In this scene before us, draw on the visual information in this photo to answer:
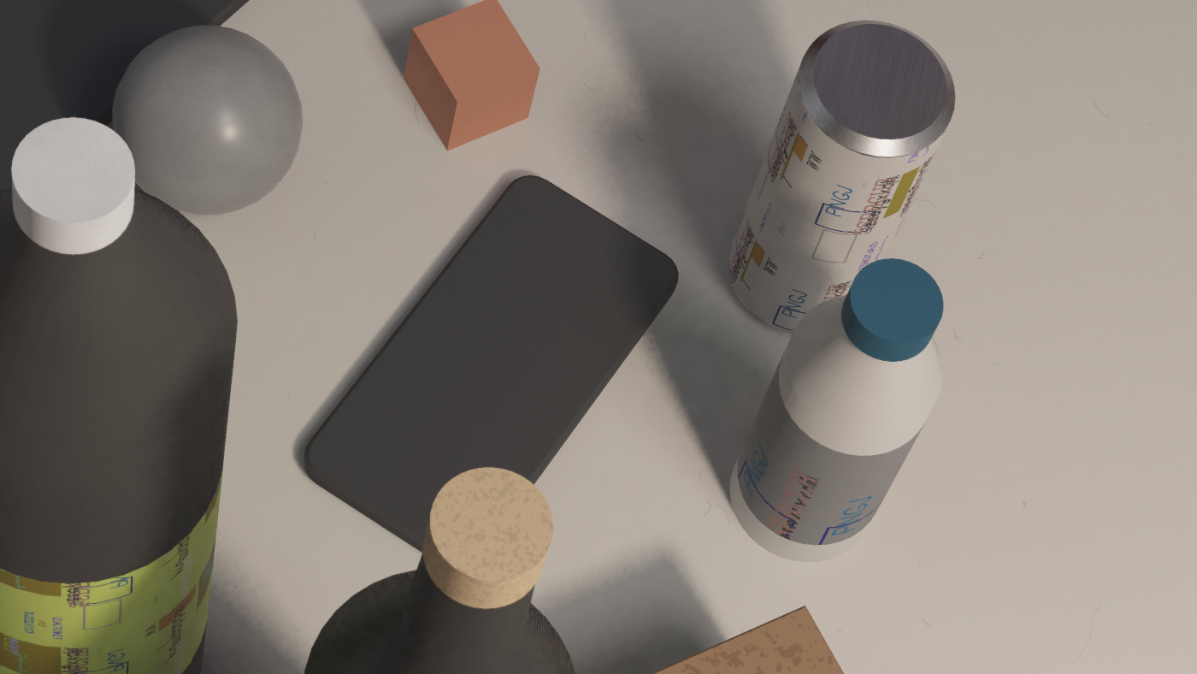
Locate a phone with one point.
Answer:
[492,357]

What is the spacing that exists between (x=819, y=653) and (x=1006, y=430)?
0.171 meters

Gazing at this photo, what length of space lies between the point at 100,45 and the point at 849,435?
0.324m

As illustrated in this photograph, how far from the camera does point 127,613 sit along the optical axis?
3.030 feet

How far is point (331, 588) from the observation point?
3.518ft

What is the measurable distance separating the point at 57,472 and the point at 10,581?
8.1 centimetres

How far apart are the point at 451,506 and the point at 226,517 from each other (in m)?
0.331

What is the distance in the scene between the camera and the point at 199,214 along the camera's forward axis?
1109 mm

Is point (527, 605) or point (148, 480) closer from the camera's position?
point (527, 605)

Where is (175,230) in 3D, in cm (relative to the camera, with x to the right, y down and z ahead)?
(-11.1, -2.8, 83.1)

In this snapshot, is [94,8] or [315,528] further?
[94,8]

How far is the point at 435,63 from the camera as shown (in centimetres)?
113.5

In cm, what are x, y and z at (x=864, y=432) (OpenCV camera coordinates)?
(8.6, 3.1, 101.4)

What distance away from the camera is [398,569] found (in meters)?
1.079

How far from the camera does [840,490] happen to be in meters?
1.051

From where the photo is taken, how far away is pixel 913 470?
3.696ft

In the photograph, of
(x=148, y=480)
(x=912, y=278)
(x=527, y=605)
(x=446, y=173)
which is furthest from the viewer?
(x=446, y=173)

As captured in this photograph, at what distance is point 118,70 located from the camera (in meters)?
1.145
